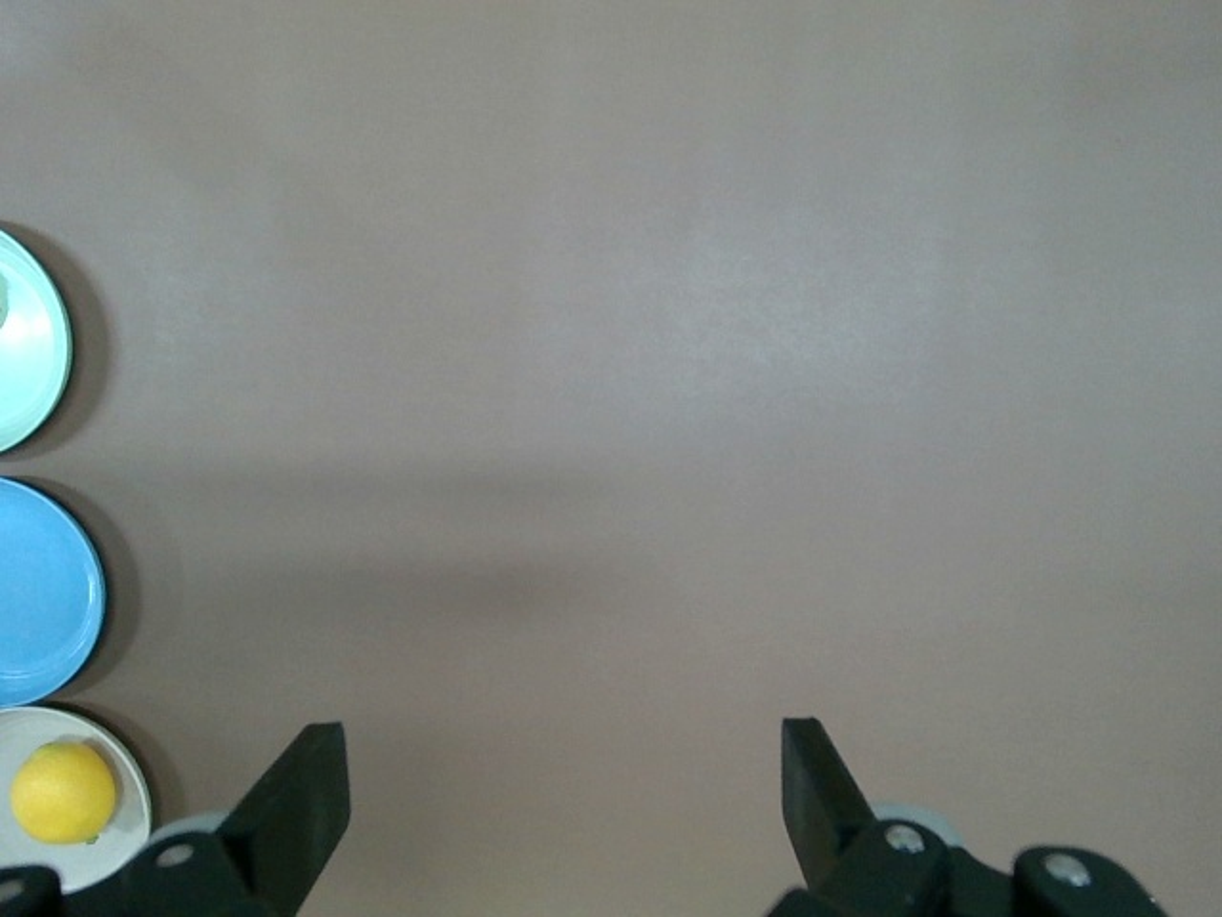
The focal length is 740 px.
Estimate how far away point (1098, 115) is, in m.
0.56
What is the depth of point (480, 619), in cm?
61.6
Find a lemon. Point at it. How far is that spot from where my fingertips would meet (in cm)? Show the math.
Where the fingertips would meet: pixel (567, 730), depth: about 16.4 cm
Lemon: pixel (63, 793), depth: about 58.4 cm
Forward = object depth - fingertip depth = 58.4 - 16.4 = 42.0 cm
Right of the fingertips: about -42.9 cm
Down from the fingertips: about 20.5 cm
Total distance = sqrt(forward^2 + right^2 + down^2) = sqrt(42.0^2 + (-42.9)^2 + 20.5^2) = 63.4 cm
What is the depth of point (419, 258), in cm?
58.9
